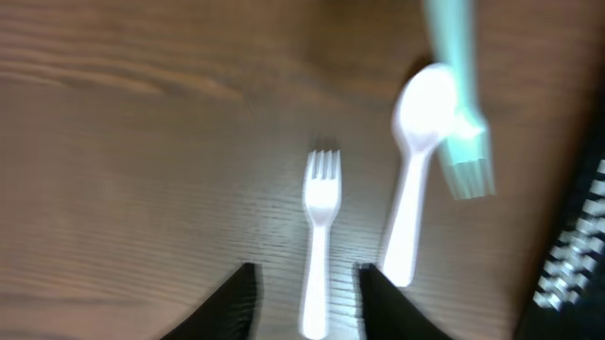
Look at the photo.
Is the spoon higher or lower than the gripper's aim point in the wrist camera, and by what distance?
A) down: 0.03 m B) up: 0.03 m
B
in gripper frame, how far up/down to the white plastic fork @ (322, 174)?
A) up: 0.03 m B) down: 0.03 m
B
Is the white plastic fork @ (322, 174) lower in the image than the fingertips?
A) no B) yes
A
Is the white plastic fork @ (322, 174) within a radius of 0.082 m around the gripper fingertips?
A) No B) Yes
A
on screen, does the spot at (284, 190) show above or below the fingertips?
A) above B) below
A
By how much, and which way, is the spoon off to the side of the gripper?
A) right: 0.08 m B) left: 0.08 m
A
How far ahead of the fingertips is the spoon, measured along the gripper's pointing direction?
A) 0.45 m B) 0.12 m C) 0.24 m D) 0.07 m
B
